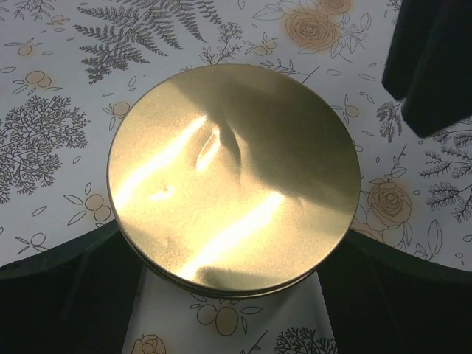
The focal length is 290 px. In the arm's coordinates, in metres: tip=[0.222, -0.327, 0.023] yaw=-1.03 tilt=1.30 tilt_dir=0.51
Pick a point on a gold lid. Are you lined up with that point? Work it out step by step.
Gold lid: at (234, 176)
Going straight down, the gripper lands at: (227, 214)
Offset right in the picture ≈ -0.005 m, ignoring height (the point only appears right of the landing spot because of the viewpoint)
Offset up in the picture ≈ -0.008 m, ignoring height (the point only appears above the landing spot because of the viewpoint)
Picture right, in the arm's axes = (cos(yaw), sin(yaw)) = (cos(-1.03), sin(-1.03)) = (0.515, -0.857)
Picture up, in the arm's axes = (-sin(yaw), cos(yaw)) = (0.857, 0.515)
Move = offset right × picture right + offset up × picture up = -0.005 × (0.515, -0.857) + (-0.008) × (0.857, 0.515) = (-0.009, 0.000) m
New position = tip + move = (0.222, -0.327) + (-0.009, 0.000) = (0.213, -0.327) m
Distance to move = √((-0.009)² + 0.000²) = 0.009 m
Lined up (within 0.02 m)? 0.009 < 0.02, so yes
